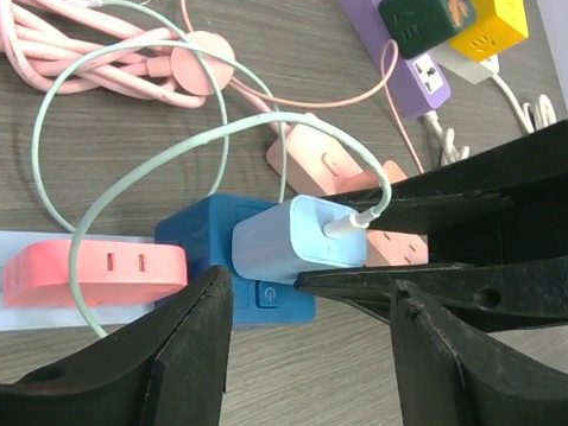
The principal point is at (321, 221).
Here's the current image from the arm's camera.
Report x, y, z in millimetres for the blue cube socket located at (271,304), relative to the camera, with axes x forward, y right, z up. (235, -23, -38)
Write the position of the plug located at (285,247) relative to the camera as x, y, z, in millimetres, using the axes x forward, y right, z up. (199, -14, -10)
What are the camera-frame x, y, z coordinates of the pink adapter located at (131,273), in millimetres? The axes are x forward, y right, z up. (200, -74, -20)
